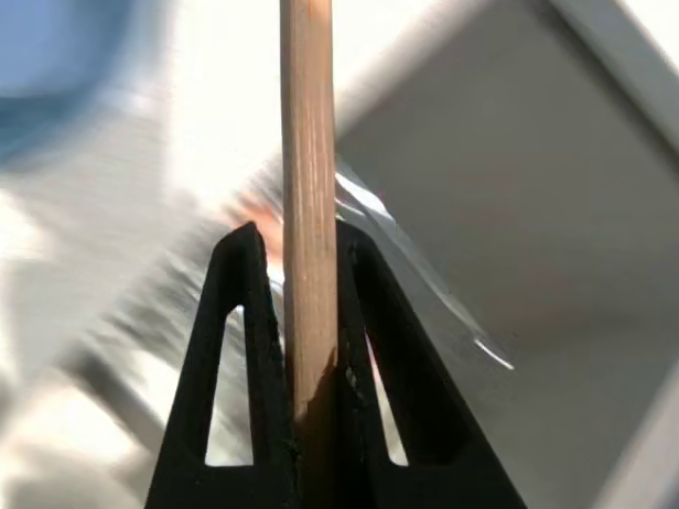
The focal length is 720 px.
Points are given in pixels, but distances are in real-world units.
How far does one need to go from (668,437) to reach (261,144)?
35.8cm

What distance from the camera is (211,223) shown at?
0.341 m

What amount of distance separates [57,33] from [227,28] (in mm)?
92

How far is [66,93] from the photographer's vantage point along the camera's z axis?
12.39 inches

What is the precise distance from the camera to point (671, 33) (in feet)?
1.684

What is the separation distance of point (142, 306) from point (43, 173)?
0.076 meters

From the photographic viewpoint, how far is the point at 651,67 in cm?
51.3

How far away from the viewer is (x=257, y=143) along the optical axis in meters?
0.363

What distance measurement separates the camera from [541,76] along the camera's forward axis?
0.585 m

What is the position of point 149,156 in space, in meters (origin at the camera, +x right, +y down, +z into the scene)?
(-0.093, -0.047, 0.336)

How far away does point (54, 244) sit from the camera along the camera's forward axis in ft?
1.003

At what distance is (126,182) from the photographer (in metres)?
0.327

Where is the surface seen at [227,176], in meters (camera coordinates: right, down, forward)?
(-0.057, -0.039, 0.351)

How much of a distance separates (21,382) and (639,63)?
17.51 inches

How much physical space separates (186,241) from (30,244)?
7.2cm

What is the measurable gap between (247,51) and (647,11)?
289 mm

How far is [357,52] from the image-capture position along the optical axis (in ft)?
1.328

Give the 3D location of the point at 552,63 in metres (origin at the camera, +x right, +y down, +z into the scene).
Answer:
(0.157, -0.144, 0.571)
